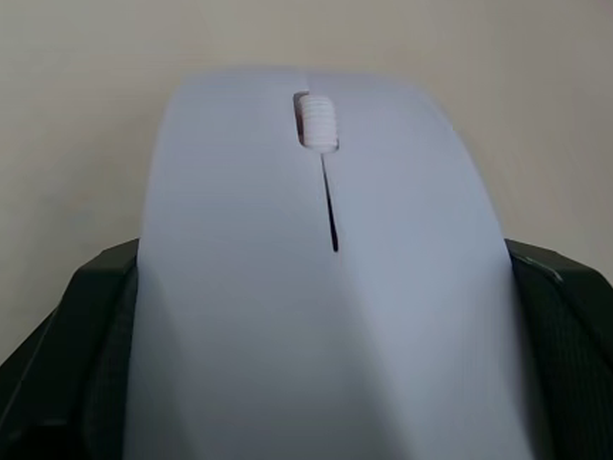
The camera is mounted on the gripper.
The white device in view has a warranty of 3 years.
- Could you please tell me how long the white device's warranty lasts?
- The white device's warranty lasts 3 years.
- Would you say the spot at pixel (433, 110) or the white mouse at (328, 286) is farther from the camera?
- the spot at pixel (433, 110)
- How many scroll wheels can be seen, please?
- There is one scroll wheel.
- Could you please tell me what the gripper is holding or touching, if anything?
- A white computer mouse
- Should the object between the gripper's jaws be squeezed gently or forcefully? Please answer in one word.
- Gently
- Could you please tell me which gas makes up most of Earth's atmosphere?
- Nitrogen makes up most of Earth's atmosphere.
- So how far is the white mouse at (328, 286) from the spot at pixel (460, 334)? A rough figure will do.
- approx. 2 cm
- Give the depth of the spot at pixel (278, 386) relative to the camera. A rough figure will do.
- approx. 7 cm
